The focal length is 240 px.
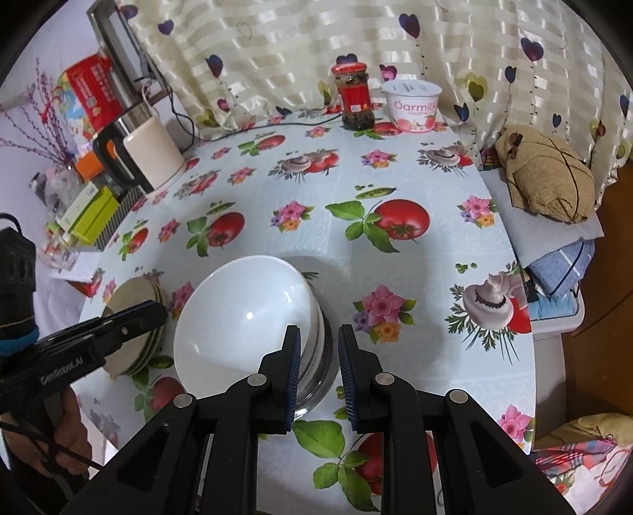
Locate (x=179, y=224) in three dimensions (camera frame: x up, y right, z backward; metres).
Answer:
(0.080, -0.247, -0.385)

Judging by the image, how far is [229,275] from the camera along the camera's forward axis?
0.534 ft

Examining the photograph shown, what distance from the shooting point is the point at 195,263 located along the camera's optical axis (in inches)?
12.47

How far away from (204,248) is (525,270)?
69.8 centimetres

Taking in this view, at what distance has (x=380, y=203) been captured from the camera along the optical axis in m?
0.293

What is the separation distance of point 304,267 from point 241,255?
91 millimetres

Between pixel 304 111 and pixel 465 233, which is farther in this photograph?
pixel 304 111

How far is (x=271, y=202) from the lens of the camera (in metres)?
0.344

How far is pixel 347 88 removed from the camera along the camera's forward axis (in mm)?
339

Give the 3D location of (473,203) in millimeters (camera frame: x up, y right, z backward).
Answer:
(85, 203, -257)

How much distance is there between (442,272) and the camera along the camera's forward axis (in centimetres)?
22.2

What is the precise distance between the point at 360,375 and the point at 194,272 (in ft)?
0.962

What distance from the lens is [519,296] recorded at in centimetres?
17.7

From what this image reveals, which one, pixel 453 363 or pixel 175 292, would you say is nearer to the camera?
pixel 453 363

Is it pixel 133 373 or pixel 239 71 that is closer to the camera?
pixel 133 373

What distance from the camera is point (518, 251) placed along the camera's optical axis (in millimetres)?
395

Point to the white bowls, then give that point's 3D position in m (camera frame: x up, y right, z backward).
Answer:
(241, 317), at (-0.034, -0.052, -0.164)

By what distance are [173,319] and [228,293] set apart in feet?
0.569
